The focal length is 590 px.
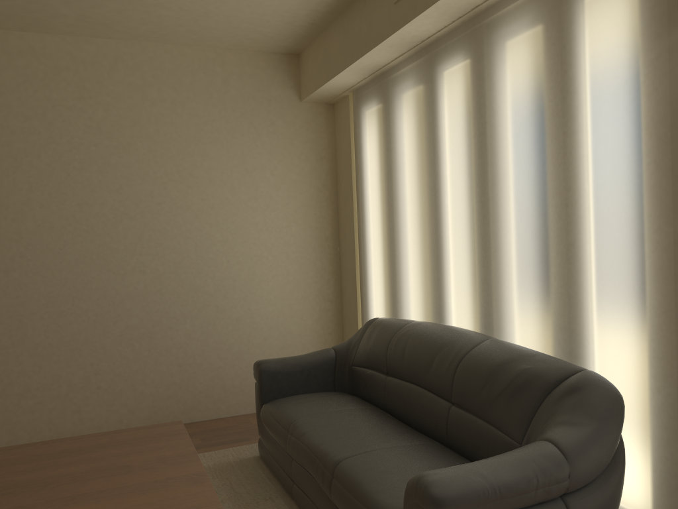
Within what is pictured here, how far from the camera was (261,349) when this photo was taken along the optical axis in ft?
16.1

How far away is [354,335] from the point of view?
403 cm

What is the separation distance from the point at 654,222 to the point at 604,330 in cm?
51

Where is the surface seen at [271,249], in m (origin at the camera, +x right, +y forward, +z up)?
(-0.57, 4.94, 0.04)

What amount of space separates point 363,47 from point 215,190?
1.71m

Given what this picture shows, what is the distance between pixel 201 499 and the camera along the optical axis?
2.17 metres

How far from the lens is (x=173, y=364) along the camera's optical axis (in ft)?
15.3

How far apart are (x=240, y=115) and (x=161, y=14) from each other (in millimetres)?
1029

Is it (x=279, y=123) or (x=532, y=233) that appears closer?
(x=532, y=233)

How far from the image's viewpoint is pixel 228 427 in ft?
14.9

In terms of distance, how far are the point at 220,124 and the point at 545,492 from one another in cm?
375

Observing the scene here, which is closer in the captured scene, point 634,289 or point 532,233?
point 634,289

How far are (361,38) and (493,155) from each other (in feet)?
4.41

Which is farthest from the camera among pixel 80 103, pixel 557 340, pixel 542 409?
pixel 80 103

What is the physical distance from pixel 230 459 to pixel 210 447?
1.08 ft

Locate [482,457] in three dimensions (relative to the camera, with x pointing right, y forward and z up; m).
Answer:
(0.61, 2.52, -0.87)

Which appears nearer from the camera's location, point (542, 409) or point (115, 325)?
point (542, 409)

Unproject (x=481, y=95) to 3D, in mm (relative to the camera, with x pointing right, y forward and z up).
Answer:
(761, 3146, 850)

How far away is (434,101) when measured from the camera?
11.7 ft

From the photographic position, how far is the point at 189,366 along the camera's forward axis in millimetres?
4690

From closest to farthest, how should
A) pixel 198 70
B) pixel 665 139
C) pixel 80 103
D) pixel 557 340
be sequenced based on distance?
pixel 665 139, pixel 557 340, pixel 80 103, pixel 198 70

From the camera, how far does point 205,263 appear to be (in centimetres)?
473

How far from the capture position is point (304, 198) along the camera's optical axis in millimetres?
5047
